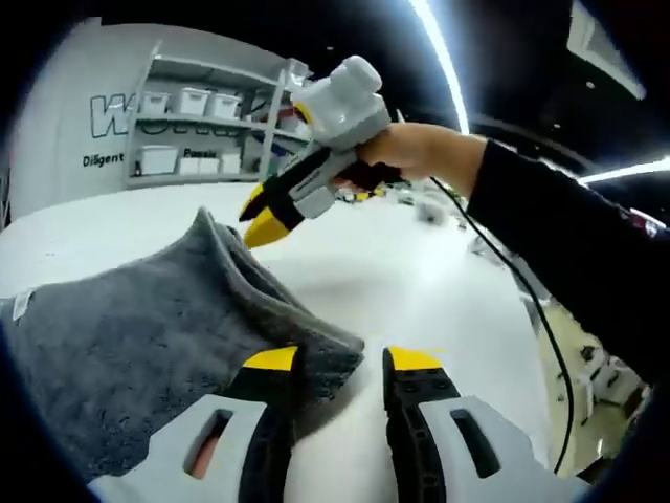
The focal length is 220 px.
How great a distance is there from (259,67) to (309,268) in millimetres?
3394

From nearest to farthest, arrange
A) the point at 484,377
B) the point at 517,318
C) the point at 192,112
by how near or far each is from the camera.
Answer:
the point at 484,377 < the point at 517,318 < the point at 192,112

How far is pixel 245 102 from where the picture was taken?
7.554 feet

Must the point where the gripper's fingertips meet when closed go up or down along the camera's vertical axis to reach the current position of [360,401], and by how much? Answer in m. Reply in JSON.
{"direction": "down", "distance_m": 0.049}

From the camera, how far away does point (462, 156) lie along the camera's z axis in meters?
0.19

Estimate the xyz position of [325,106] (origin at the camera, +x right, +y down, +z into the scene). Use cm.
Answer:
(-1.1, -12.2, 15.9)

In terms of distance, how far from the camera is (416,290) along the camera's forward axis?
28.9 centimetres

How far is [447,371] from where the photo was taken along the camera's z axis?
15.4cm

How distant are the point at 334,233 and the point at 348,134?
0.30 meters

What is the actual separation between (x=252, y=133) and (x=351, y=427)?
10.724 ft

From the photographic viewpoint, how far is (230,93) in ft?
6.79

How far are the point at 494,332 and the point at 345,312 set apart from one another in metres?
0.19

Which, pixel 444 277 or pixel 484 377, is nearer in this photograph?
pixel 484 377

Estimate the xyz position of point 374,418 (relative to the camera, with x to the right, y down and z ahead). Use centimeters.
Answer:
(2.2, 10.5, 11.0)

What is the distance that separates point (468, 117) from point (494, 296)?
5292 millimetres

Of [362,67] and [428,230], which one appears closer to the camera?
[362,67]

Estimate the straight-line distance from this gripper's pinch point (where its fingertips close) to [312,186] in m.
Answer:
0.14

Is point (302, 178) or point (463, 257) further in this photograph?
point (463, 257)

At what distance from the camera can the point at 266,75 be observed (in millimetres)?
2348

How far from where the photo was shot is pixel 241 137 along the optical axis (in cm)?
252.6

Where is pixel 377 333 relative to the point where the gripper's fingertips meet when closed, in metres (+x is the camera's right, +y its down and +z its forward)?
(0.039, 0.026, 0.070)

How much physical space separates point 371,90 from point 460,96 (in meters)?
3.96

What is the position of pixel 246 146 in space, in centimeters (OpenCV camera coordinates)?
(-126.1, -143.4, 262.1)

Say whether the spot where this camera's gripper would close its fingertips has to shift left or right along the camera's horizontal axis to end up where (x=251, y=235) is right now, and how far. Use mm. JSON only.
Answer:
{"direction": "left", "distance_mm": 87}

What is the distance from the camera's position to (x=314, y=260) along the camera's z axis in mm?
326

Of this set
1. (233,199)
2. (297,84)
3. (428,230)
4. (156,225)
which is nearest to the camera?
(156,225)

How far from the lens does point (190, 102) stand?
4.304ft
